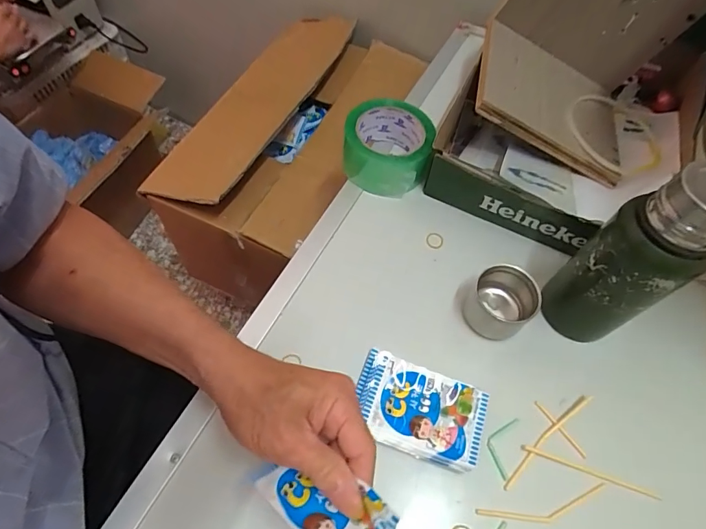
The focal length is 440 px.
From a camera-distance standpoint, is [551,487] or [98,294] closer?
[98,294]

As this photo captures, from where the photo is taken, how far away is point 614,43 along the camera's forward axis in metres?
0.594

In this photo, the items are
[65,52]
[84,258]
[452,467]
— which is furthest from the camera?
[65,52]

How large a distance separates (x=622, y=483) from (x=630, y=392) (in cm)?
9.2

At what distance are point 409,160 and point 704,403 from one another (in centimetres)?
39.3

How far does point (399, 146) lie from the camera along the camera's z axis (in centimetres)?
57.1

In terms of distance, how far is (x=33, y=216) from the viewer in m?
0.289

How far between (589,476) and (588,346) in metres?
0.125

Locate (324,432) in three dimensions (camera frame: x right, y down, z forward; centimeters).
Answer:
(-2.0, 11.5, 30.0)

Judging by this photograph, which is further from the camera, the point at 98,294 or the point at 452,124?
the point at 452,124

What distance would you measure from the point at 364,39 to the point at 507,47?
1.195ft

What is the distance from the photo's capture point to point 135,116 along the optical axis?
114.1 cm

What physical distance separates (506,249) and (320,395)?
1.001 ft

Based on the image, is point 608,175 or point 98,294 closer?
point 98,294

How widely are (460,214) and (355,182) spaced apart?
13.3cm

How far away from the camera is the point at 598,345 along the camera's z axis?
45.2 centimetres

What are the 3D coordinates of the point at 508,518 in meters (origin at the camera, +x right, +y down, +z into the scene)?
(0.129, 0.210, 0.364)

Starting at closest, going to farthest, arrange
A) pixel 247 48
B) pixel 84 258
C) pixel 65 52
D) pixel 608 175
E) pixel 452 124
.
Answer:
1. pixel 84 258
2. pixel 608 175
3. pixel 452 124
4. pixel 247 48
5. pixel 65 52

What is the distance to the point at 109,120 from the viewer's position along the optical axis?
1.203 metres

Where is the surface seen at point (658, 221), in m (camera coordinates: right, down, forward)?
(0.229, -0.033, 0.330)

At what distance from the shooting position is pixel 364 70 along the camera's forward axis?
0.812m

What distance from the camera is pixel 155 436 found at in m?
0.425

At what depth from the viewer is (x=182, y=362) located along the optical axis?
0.316 metres
